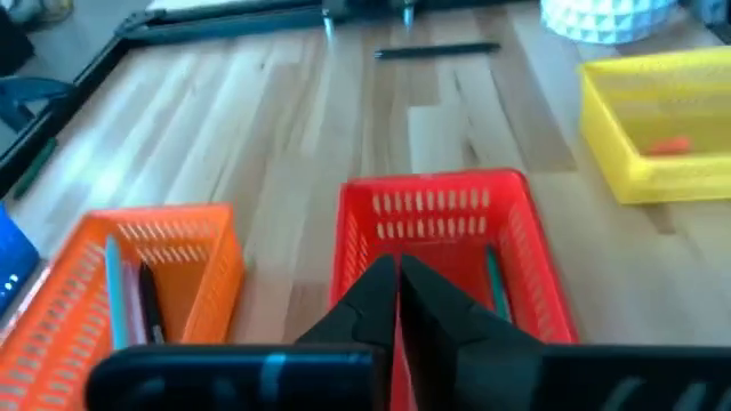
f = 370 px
How much distance separates the camera from the point at [656, 49] (m)?
Answer: 0.374
Does the point at [335, 329] sit beyond the 0.1 meters mark from the camera?
Answer: no
what depth is the point at [361, 90] at
(Unit: m)
Answer: 0.399
Verify: the point at [363, 202] has smaller depth from the camera than the point at [460, 93].
Answer: yes
